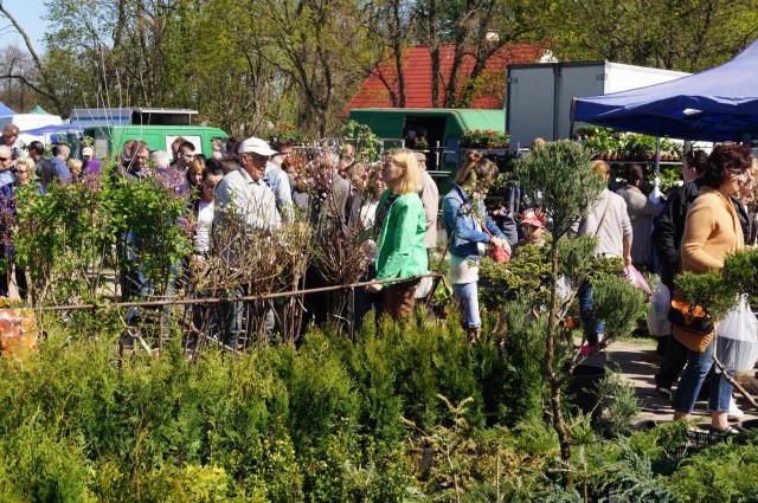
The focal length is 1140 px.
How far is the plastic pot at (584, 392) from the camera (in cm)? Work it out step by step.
Edges: (598, 366), (593, 422)
Physical size ≈ 33.4 cm
Size in pixels = √((598 - 593)² + (422 - 366)²) = 56 px
Distance from the camera = focal length · physical size / size in pixels = 1140 · 33.4 / 56 = 679.9 cm
